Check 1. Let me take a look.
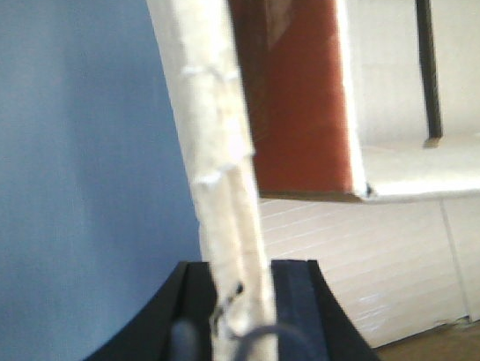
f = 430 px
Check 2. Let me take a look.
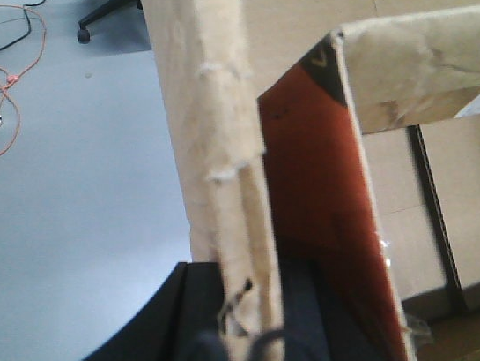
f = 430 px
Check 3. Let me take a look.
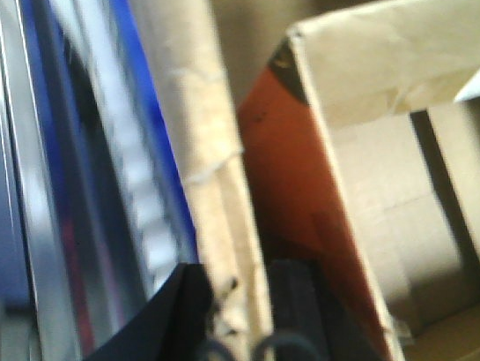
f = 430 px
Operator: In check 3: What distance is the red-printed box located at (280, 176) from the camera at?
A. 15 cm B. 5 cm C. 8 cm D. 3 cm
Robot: A.
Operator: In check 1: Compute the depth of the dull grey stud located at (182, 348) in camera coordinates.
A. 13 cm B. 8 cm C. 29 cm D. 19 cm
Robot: B.
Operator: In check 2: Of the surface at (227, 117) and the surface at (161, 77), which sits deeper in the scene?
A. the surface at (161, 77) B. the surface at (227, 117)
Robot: A.
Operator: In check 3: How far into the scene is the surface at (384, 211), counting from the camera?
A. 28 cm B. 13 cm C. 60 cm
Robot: A.
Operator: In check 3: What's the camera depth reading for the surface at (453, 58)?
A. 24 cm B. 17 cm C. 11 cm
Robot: B.
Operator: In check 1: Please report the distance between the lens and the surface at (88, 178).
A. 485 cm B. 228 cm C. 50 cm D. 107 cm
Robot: C.
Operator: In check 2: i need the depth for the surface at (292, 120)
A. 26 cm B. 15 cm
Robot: B.
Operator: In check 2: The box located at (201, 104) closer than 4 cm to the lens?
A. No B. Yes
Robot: A.
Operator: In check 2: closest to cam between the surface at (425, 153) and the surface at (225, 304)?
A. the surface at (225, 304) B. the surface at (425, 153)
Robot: A.
